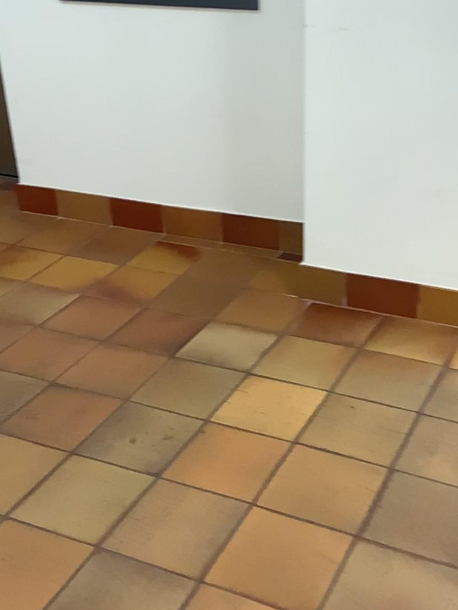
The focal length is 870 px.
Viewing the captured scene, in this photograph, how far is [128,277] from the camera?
10.1 feet

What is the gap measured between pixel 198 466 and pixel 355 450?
385 mm

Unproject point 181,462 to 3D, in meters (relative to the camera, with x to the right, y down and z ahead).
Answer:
(-0.11, 0.38, 2.13)

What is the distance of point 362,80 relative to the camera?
2.49 m

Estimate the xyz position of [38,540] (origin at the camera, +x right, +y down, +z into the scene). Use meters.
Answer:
(-0.41, 0.51, 1.90)

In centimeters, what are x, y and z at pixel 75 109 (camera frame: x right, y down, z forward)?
(-60, -76, 340)

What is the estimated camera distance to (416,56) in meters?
2.38

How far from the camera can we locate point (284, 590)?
1.75m

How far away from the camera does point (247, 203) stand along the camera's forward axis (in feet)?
10.7

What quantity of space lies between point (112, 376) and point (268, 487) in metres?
0.67

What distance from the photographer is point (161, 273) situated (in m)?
3.09

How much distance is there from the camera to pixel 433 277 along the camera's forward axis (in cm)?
265

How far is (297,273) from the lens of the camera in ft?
9.86

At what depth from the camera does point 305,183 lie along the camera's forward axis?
2.73m
